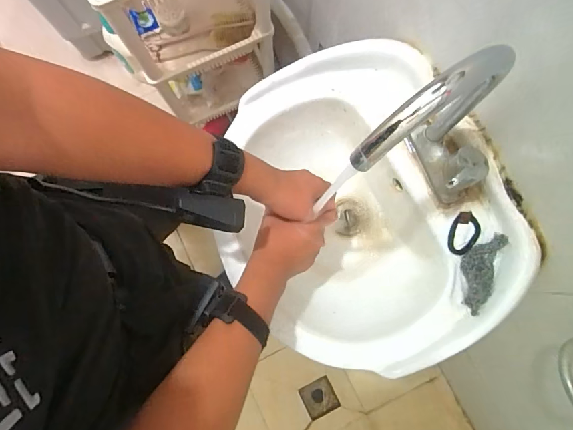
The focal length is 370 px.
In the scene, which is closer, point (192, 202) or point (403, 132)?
point (403, 132)

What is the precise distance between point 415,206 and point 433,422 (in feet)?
3.038

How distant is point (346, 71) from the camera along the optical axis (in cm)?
57.8

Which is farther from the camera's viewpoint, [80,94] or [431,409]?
[431,409]

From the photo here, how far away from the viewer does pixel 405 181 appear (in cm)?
55.2

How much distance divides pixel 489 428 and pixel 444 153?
947 mm

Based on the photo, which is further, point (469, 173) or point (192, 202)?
point (469, 173)

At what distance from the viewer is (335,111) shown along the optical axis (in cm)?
59.5

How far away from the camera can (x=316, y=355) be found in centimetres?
52.1

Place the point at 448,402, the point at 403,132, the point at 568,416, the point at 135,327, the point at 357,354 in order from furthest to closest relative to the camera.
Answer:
1. the point at 448,402
2. the point at 568,416
3. the point at 357,354
4. the point at 135,327
5. the point at 403,132

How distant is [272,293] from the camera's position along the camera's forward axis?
43.7 centimetres

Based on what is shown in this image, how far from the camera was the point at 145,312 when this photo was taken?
37.9 centimetres

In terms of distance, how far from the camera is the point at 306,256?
0.489 m

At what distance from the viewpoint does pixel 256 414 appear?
3.834ft

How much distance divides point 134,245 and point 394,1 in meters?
0.503

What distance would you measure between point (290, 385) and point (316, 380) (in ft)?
0.279

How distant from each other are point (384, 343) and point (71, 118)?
1.499 feet

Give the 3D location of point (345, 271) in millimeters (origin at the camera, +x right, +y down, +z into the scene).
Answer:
(100, 95, 632)

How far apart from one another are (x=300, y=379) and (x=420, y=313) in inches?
30.64

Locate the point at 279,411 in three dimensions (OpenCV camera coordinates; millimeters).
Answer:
(-22, 617, 1174)

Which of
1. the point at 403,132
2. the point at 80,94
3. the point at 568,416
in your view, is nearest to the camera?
the point at 80,94

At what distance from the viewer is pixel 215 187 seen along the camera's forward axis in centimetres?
38.4

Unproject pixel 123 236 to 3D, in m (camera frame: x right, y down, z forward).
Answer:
(-0.178, 0.024, 0.409)
